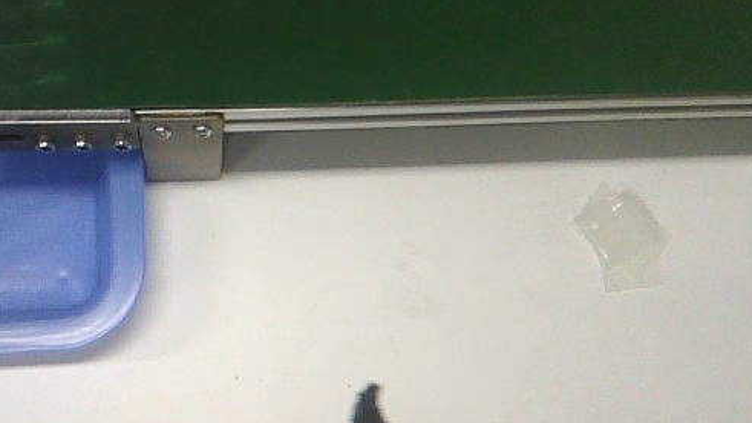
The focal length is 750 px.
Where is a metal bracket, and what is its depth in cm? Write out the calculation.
Position in the image: (181, 141)
Edges: (141, 146), (222, 146)
Size in the image = 222 - 141 = 81 px
Physical size ≈ 3.3 cm
Depth = focal length * physical size / size in the image = 750 * 3.3 / 81 = 30.6 cm
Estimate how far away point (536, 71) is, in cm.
30.5
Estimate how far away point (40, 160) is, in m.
0.345
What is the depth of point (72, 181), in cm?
34.6
